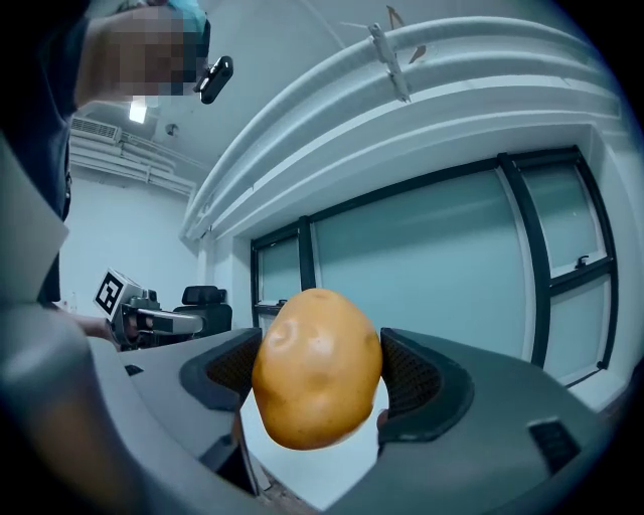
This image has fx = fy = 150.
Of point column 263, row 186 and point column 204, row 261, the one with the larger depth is point column 204, row 261.
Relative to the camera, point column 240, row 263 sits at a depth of 6 ft.
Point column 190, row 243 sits 7 ft from the camera.
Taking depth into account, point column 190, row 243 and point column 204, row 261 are 2 ft apart.
